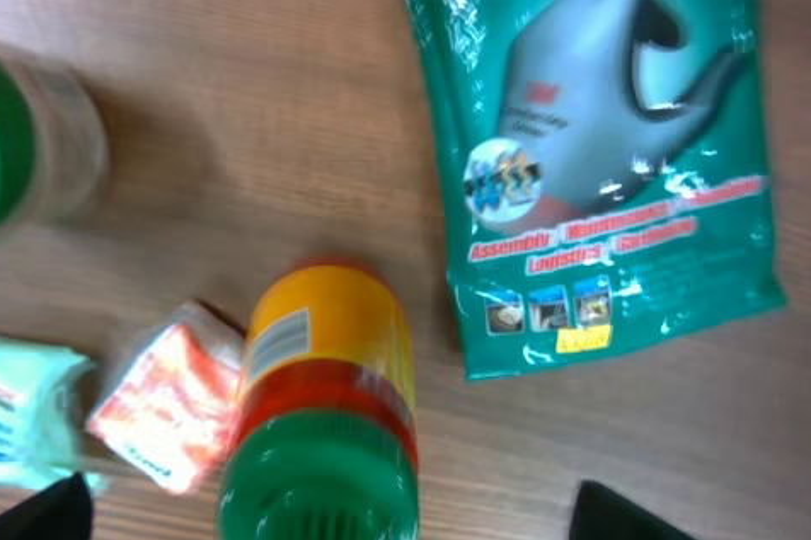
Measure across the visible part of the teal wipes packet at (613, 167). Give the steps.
Physical span ≈ 12.6 cm
Opposite edges: (441, 189), (766, 149)
Span in pixels = √((766 − 441)² + (189 − 149)²) = 327 px
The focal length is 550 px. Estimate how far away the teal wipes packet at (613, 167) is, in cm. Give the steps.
Depth = focal length × physical span / span in pixels = 550 × 12.6 / 327 = 21.2 cm
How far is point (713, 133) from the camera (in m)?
0.208
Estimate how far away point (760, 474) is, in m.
0.274
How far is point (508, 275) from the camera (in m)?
0.226
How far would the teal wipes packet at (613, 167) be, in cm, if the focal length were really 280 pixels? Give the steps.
Depth = focal length × physical span / span in pixels = 280 × 12.6 / 327 = 10.8 cm
